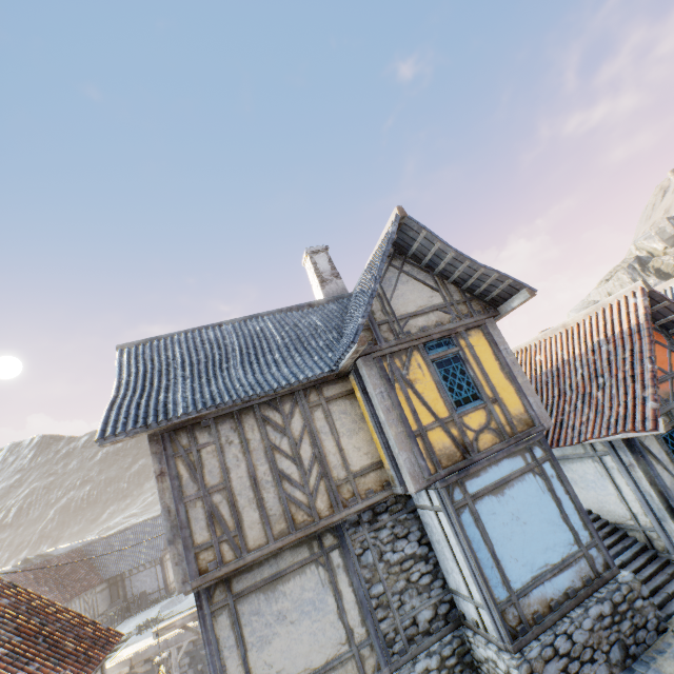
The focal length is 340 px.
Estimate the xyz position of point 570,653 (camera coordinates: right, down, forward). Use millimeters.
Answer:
(4102, 5565, 5926)

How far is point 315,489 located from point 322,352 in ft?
10.6

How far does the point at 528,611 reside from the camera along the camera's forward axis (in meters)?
6.30

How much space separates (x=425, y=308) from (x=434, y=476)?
13.2ft

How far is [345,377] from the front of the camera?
27.5 feet

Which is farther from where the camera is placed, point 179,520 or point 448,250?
point 448,250

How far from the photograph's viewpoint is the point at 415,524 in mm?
7934

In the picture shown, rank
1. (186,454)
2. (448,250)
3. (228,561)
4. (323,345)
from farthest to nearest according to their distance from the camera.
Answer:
(323,345) → (448,250) → (186,454) → (228,561)

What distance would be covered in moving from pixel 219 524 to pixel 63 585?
27.4 metres

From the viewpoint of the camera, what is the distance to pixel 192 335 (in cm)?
977

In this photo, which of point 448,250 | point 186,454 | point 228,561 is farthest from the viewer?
point 448,250

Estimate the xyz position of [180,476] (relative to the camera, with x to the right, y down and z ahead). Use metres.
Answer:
(-3.13, 2.79, 6.74)

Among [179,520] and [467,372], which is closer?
[179,520]

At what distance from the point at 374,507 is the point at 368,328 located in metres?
4.20

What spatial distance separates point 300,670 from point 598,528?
7927mm

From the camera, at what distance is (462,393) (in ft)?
26.1

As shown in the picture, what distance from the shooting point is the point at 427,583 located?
295 inches

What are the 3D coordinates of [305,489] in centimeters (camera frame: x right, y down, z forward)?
(-66, 323, 715)

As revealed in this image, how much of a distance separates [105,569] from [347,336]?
3240cm

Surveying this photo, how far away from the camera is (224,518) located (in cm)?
662

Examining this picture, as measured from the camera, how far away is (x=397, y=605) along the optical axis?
7.21 metres

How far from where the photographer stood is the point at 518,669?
5.70 meters

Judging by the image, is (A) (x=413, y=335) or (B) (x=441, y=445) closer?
(B) (x=441, y=445)
